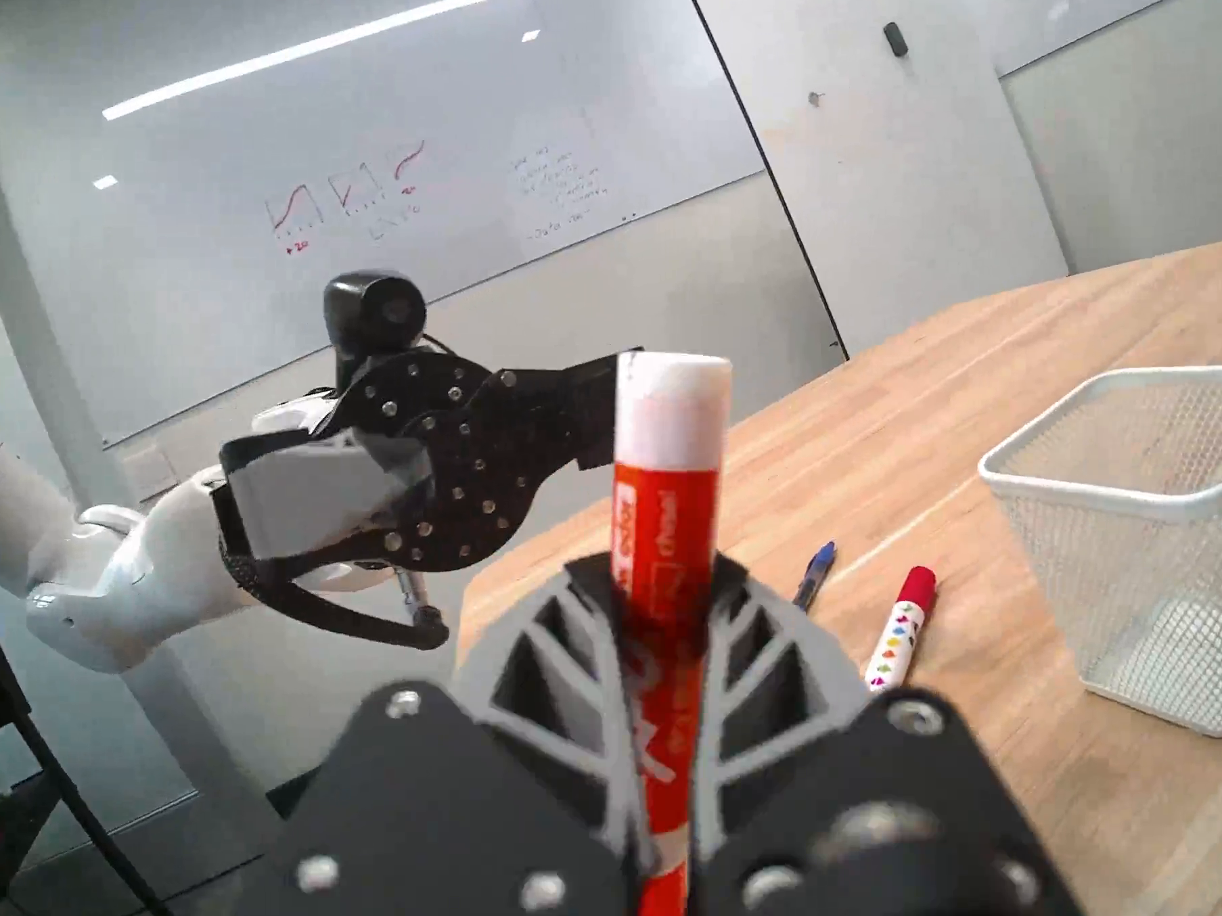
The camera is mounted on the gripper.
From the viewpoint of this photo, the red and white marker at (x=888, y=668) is 0.30 metres away.
